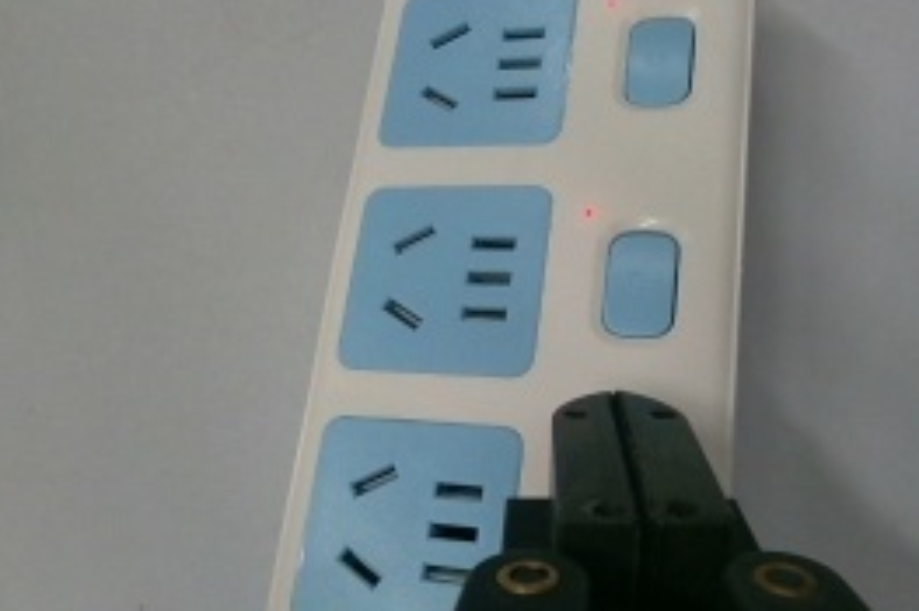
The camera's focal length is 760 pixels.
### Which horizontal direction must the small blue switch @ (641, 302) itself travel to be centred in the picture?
Left

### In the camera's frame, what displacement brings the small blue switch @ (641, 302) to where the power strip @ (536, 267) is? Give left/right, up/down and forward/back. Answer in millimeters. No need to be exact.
16 millimetres to the left, 6 millimetres up, 5 millimetres forward

